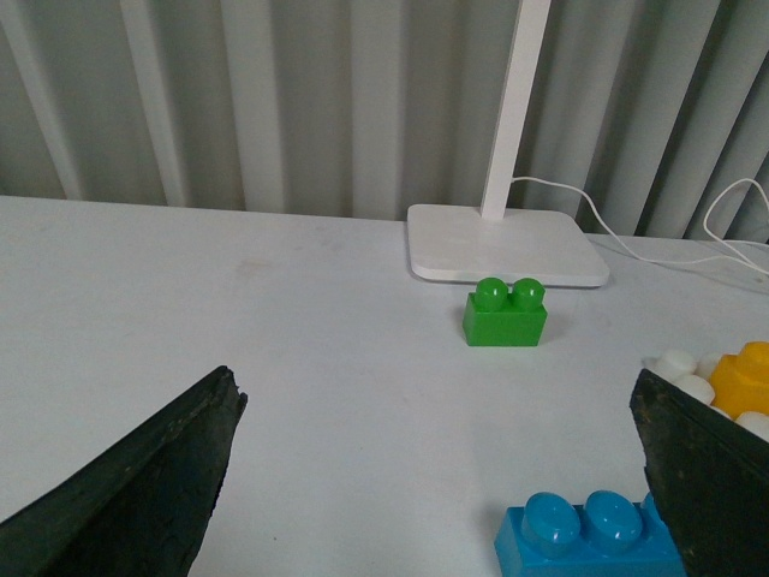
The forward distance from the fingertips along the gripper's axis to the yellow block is 19 cm.
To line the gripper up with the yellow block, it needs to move 24 cm to the right.
